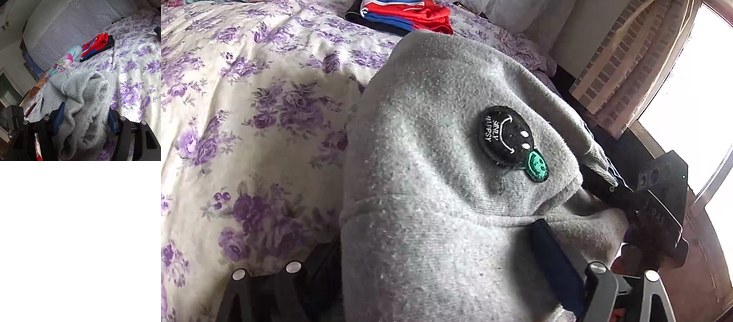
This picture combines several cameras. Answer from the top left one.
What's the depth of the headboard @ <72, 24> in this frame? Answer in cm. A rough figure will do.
about 72 centimeters

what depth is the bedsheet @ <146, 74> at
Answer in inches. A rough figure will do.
about 4 inches

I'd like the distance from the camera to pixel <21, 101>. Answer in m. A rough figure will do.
about 1.37 meters

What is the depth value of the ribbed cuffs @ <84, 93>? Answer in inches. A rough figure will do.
about 4 inches

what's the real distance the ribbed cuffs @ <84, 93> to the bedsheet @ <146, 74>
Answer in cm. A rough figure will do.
about 13 centimeters

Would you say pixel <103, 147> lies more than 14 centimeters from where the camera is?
nope

